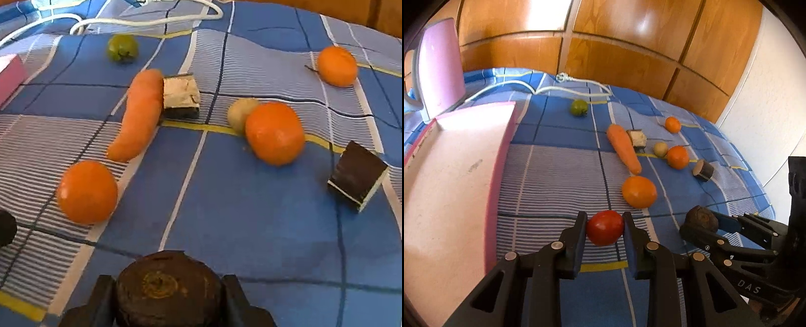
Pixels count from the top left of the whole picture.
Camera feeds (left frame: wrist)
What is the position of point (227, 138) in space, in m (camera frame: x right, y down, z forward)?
(0.019, -0.018, 0.206)

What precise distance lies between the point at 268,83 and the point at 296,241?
0.159 metres

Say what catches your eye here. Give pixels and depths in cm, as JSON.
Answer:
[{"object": "dark round beet", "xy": [167, 308], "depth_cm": 9.2}, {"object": "small yellowish fruit", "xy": [240, 113], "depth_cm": 20.0}, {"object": "green tomato", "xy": [123, 47], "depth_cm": 28.1}, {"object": "carrot", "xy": [139, 114], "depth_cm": 19.8}]

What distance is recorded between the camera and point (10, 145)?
20.8cm

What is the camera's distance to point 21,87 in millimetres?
277

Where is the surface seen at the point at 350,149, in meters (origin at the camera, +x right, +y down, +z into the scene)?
(0.085, -0.010, 0.153)

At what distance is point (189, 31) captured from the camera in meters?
0.328

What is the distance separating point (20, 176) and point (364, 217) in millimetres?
226

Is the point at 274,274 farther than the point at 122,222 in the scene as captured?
No

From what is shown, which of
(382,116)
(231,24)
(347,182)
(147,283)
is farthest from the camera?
(231,24)

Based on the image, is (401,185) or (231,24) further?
(231,24)

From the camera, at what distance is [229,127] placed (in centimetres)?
21.4

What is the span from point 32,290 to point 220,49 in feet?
0.909

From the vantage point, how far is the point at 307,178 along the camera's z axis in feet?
0.587

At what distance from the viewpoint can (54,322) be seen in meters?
0.113

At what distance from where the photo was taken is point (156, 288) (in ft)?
0.320

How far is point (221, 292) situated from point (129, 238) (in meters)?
0.065

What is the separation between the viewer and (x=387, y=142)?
0.204m
